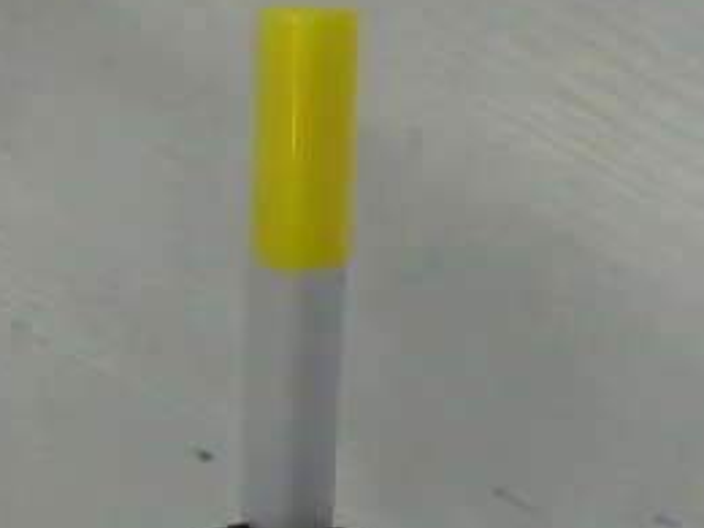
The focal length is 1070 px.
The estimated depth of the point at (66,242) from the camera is 9.5 inches.
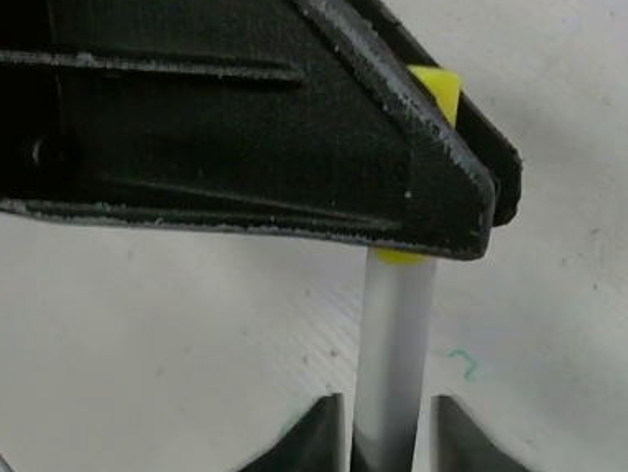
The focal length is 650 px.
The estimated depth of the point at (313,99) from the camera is 3.9 inches.
